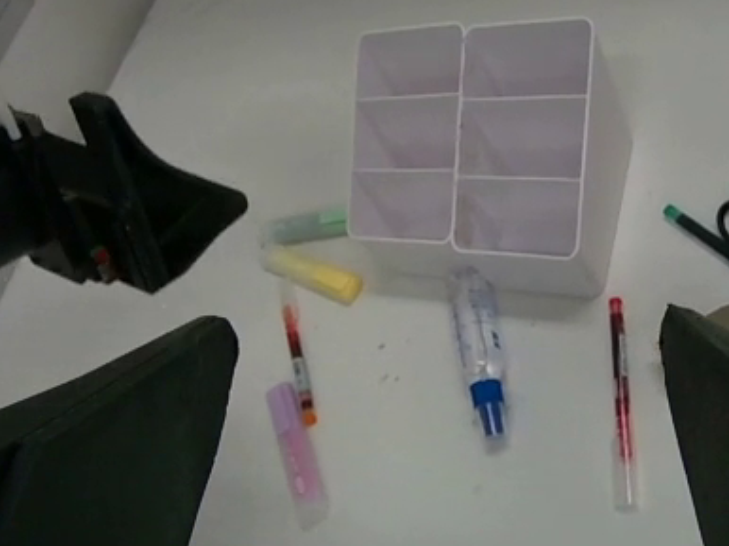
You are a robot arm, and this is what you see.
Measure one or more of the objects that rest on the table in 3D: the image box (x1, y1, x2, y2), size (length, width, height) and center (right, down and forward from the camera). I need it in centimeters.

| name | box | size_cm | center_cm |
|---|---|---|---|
| blue glue bottle | [448, 268, 506, 448] | [13.0, 3.1, 3.1] | [8.8, 6.0, 53.7] |
| purple highlighter | [266, 382, 329, 529] | [11.2, 2.9, 1.6] | [-5.3, 13.8, 60.1] |
| white compartment organizer | [349, 19, 631, 297] | [20.0, 15.8, 12.4] | [8.7, -7.9, 55.2] |

